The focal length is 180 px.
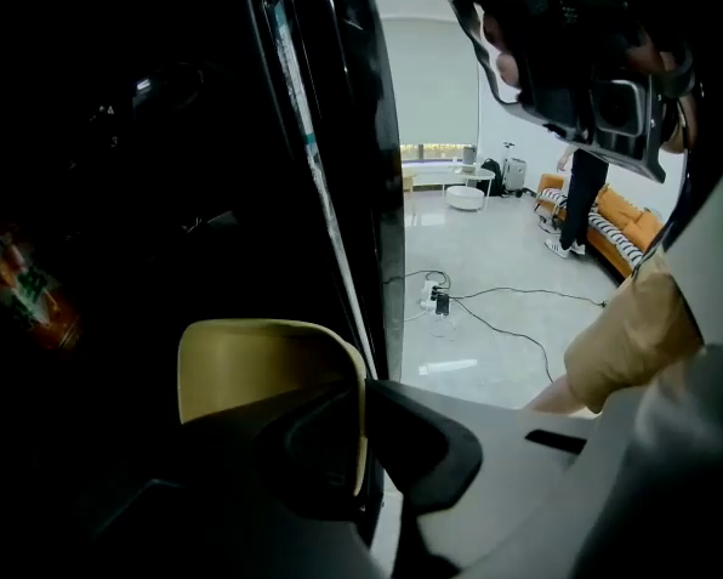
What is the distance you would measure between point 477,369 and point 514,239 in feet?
5.387

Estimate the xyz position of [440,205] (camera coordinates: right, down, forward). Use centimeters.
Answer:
(119.1, -125.4, 248.8)

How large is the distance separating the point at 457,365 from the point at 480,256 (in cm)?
113.5

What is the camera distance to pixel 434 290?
1.374 meters

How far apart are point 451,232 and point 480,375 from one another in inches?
62.85

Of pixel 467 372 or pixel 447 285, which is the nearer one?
pixel 467 372

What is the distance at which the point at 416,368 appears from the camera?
0.993m

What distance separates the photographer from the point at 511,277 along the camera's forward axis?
131.6 centimetres

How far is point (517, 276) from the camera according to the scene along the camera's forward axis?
1.315 metres

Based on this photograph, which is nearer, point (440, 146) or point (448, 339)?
point (448, 339)

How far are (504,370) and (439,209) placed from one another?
89.03 inches

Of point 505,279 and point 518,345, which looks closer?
point 518,345

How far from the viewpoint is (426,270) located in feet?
5.133

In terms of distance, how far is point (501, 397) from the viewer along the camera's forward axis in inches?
30.03

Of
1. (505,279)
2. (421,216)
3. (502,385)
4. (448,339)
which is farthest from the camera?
(421,216)

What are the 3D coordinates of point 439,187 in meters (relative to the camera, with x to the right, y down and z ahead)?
(1.422, -1.851, 2.940)

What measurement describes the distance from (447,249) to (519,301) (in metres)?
0.838

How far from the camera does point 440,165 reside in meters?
2.675

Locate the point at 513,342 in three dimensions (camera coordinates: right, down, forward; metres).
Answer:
(0.968, 0.340, 0.951)

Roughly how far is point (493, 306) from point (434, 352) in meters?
0.589

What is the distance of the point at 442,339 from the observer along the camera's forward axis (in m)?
1.087

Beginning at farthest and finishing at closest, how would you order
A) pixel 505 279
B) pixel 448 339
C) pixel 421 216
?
1. pixel 421 216
2. pixel 505 279
3. pixel 448 339

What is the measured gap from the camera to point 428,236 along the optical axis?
6.368 ft
